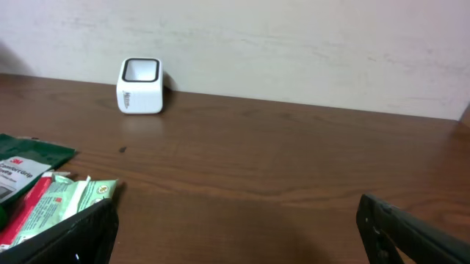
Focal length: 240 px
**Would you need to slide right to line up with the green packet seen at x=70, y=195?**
No.

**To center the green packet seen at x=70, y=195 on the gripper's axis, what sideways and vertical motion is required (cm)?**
left: 18.5, then down: 10.7

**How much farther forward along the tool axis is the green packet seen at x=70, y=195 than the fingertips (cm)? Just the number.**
14.1

